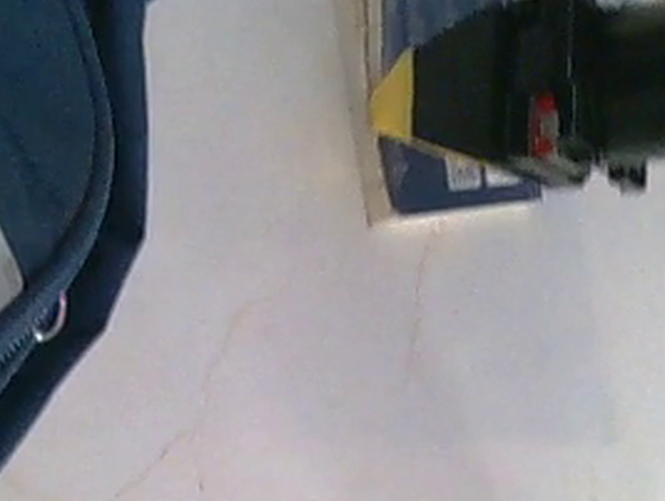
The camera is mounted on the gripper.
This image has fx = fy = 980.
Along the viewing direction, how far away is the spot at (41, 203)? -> approx. 19 centimeters
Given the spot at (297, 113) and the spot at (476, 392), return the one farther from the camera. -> the spot at (476, 392)
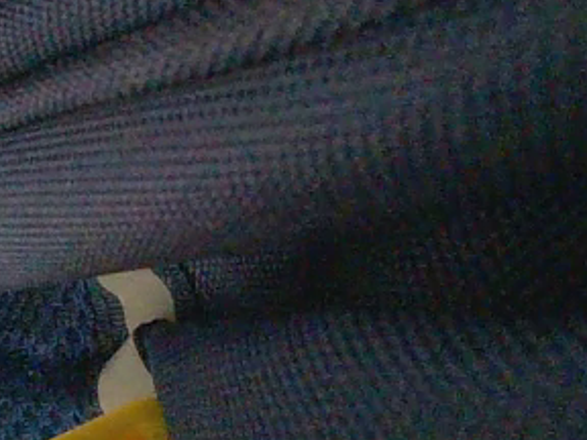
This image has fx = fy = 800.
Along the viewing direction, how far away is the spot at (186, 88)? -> approx. 7 centimeters
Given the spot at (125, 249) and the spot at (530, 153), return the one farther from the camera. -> the spot at (125, 249)
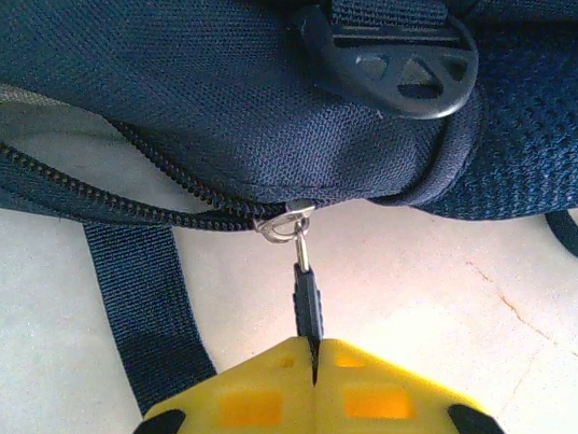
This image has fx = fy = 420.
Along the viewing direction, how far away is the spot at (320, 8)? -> approx. 8 centimeters
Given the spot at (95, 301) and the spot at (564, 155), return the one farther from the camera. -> the spot at (95, 301)
